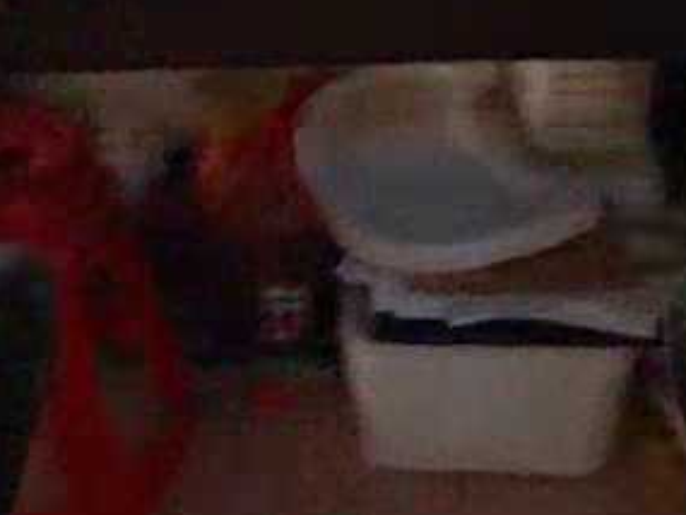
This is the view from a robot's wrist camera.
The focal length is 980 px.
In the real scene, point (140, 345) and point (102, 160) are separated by twenty-two centimetres, point to point.
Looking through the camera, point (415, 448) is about one hundred four centimetres away.
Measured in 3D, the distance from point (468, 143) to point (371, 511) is forty centimetres.
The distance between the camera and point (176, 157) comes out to one hundred eleven centimetres.
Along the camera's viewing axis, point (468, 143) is one hundred seven centimetres out.
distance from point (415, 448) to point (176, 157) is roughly forty-two centimetres
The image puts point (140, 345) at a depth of one hundred one centimetres.
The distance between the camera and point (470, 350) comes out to ninety-five centimetres.
